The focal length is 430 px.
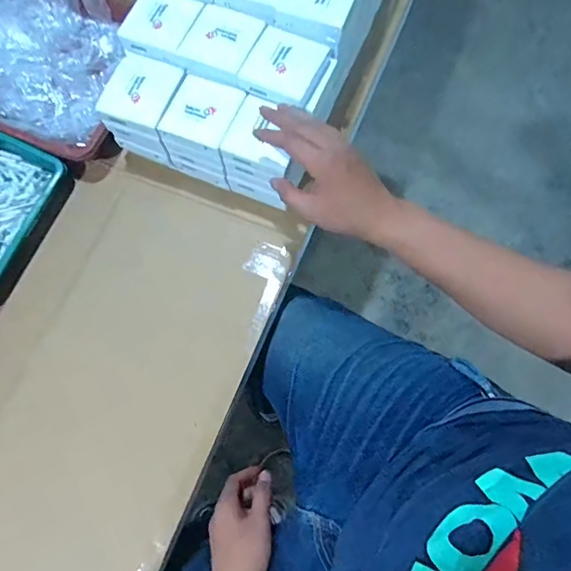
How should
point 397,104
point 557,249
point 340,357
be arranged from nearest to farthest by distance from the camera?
point 340,357 < point 557,249 < point 397,104

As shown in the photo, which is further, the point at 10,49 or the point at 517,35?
the point at 517,35

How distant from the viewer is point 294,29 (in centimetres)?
52.5

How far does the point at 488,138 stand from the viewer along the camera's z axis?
1469 mm

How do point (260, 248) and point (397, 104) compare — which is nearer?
point (260, 248)

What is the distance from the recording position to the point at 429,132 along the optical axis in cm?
150.1

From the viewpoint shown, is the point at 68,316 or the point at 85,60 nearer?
the point at 68,316

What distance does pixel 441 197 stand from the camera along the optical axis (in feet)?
5.00

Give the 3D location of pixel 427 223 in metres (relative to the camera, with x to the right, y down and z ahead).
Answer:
(0.141, -0.062, 0.425)

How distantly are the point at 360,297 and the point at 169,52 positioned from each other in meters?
0.93

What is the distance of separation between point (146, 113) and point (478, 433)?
532 mm

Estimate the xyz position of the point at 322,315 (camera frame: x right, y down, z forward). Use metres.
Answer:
(0.052, 0.041, 0.588)

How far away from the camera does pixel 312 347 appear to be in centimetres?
54.9

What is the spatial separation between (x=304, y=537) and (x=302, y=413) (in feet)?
0.42

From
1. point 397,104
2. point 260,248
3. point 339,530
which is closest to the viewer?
point 339,530

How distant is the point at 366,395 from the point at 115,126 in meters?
0.47

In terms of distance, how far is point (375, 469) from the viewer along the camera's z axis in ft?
1.38

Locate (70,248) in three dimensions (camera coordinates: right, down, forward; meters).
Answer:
(-0.295, -0.050, 0.585)

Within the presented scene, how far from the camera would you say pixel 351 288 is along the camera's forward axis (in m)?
1.33

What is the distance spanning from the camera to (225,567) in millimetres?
445

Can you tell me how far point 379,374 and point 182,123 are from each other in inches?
15.06

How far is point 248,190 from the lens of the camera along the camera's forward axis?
58.7 centimetres

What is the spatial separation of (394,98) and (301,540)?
1.64m
